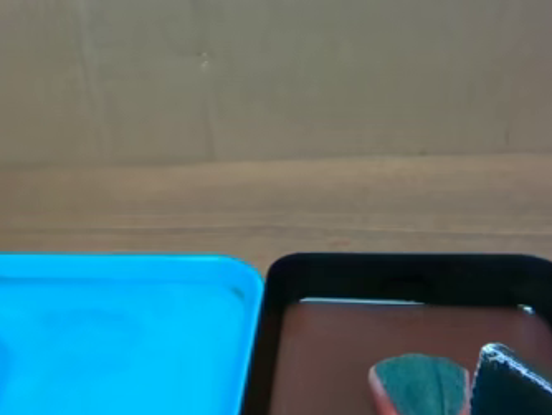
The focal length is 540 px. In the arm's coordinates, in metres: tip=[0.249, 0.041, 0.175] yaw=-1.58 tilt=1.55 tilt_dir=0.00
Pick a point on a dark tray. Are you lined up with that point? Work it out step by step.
Dark tray: pixel (513, 285)
Spot straight below the gripper: below the picture
Offset right in the picture ≈ 0.176 m
Offset up in the picture ≈ 0.218 m
Picture right, in the arm's axes = (cos(yaw), sin(yaw)) = (cos(-1.58), sin(-1.58)) = (-0.009, -1.000)
Picture up, in the arm's axes = (-sin(yaw), cos(yaw)) = (1.000, -0.009)
Move = offset right × picture right + offset up × picture up = 0.176 × (-0.009, -1.000) + 0.218 × (1.000, -0.009) = (0.216, -0.178) m
Goal = tip + move = (0.249, 0.041) + (0.216, -0.178) = (0.465, -0.137) m
Length of the move = √(0.216² + (-0.178)²) = 0.280 m
Lined up (within 0.02 m)? 0.280 ≥ 0.02, so no
